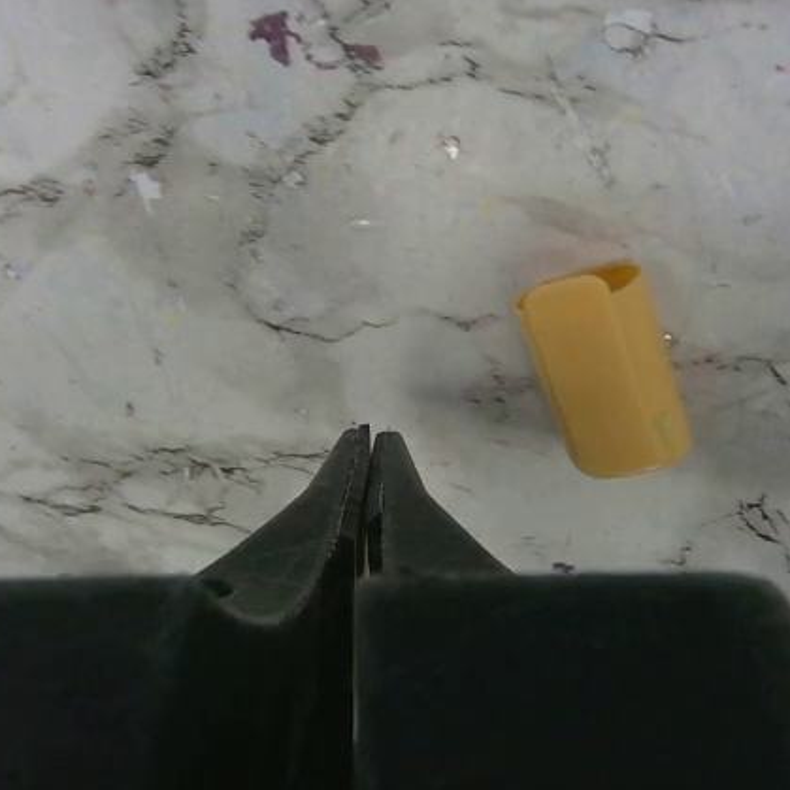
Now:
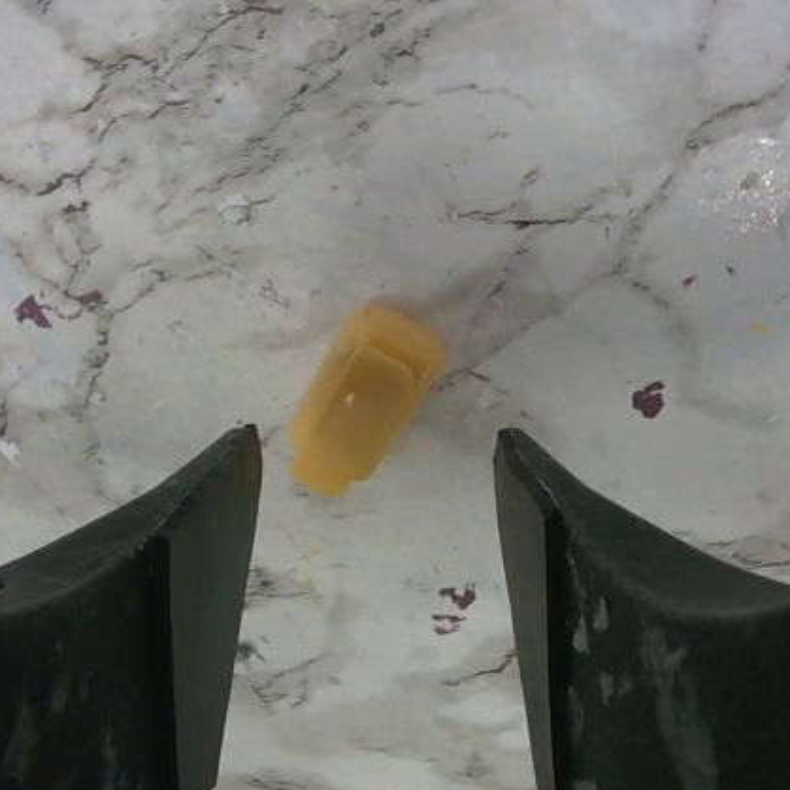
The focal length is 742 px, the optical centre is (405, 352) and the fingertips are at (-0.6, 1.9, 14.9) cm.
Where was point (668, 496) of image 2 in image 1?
out of view
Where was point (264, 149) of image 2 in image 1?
out of view
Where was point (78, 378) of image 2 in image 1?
[285, 144]
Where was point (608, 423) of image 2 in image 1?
out of view
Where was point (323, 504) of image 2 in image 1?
[491, 421]
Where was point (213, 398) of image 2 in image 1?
[441, 248]
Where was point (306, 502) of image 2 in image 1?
[471, 410]
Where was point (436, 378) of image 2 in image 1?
[722, 353]
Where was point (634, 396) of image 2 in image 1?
out of view
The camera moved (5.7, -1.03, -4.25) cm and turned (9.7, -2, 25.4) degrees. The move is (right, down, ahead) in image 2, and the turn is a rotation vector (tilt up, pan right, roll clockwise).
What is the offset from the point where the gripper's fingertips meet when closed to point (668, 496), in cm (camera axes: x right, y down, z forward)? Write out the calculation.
Match in image 1: out of view, so can't triangulate
Estimated depth ≈ 18.6 cm
Right of the camera = (x − centre x) × depth / focal length = (668 − 405) × 18.6 / 742 = 6.6 cm
Down from the camera = (y − centre y) × depth / focal length = (496 − 352) × 18.6 / 742 = 3.6 cm
Offset = (right, down, depth) − fingertips = (6.6, 3.6, 18.6) − (-0.6, 1.9, 14.9) = (7.2, 1.7, 3.7) cm
Between the fingers? no
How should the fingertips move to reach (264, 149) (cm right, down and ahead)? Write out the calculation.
Match in image 1: out of view, so can't triangulate
Estimated depth ≈ 16.0 cm
Right of the camera = (x − centre x) × depth / focal length = (264 − 405) × 16.0 / 742 = -3.0 cm
Down from the camera = (y − centre y) × depth / focal length = (149 − 352) × 16.0 / 742 = -4.4 cm
Offset = (right, down, depth) − fingertips = (-3.0, -4.4, 16.0) − (-0.6, 1.9, 14.9) = (-2.4, -6.3, 1.1) cm
Between the fingers? no
